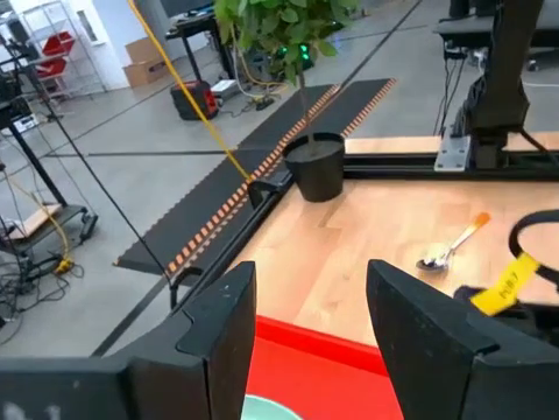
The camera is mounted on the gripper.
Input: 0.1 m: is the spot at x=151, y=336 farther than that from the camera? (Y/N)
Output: N.
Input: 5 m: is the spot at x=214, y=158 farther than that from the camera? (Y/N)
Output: N.
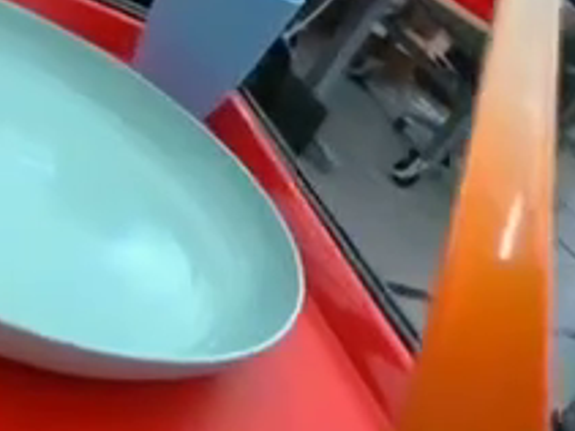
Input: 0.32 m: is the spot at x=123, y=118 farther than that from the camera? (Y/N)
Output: Y.
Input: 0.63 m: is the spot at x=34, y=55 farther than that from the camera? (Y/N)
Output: N.
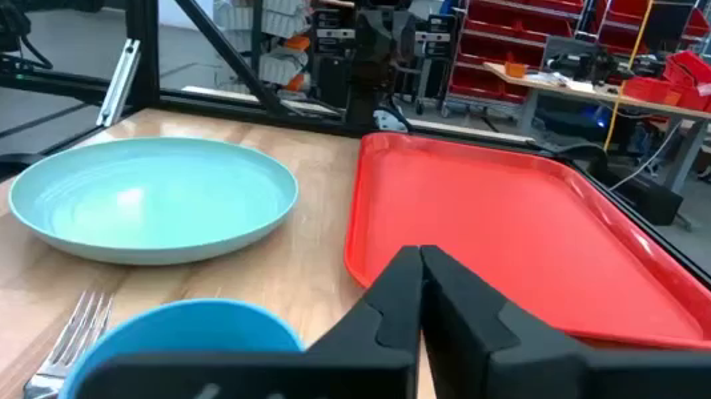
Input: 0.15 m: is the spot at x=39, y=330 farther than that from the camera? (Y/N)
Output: Y.
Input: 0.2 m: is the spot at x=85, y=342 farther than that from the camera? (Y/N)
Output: Y.
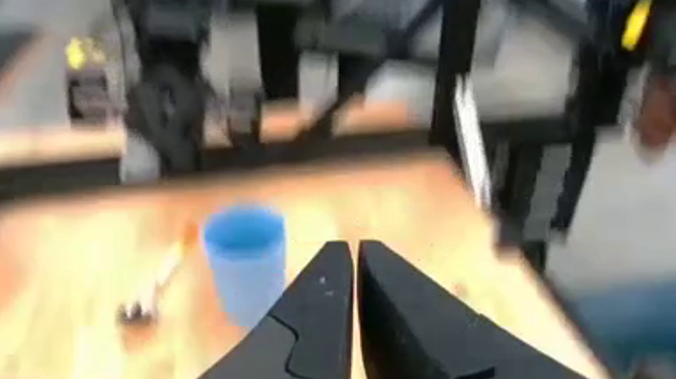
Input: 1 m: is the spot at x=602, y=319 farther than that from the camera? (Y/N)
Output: N.
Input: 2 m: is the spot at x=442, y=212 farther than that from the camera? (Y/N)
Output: N.
